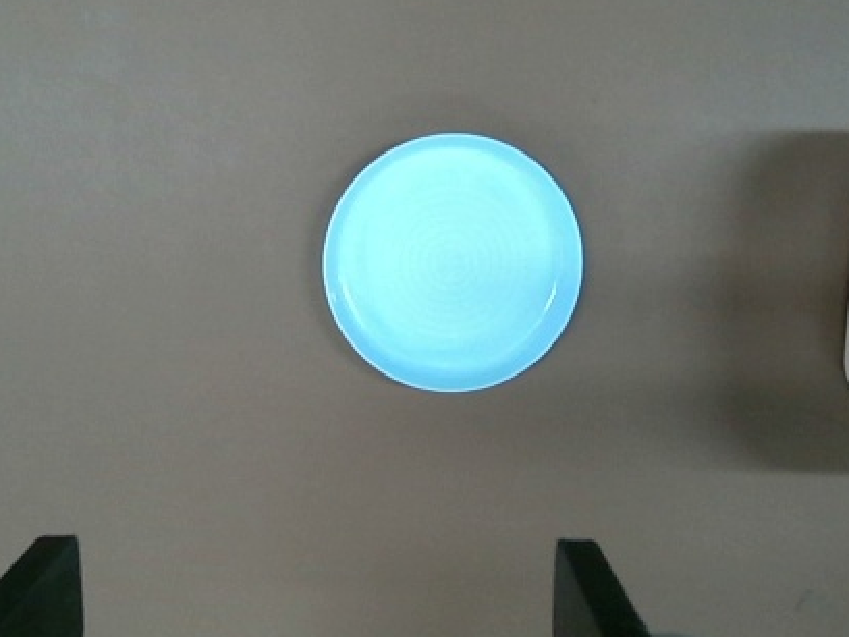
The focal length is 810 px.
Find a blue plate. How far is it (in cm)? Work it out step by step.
Location: (455, 239)
Opposite edges: (361, 354), (544, 171)
Size in pixels = √((544 - 361)² + (354 - 171)²) = 259 px
True size ≈ 18.7 cm
Depth = focal length × true size / size in pixels = 810 × 18.7 / 259 = 58.5 cm
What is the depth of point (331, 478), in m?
0.61
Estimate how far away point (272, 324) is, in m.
0.60
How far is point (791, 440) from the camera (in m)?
0.61
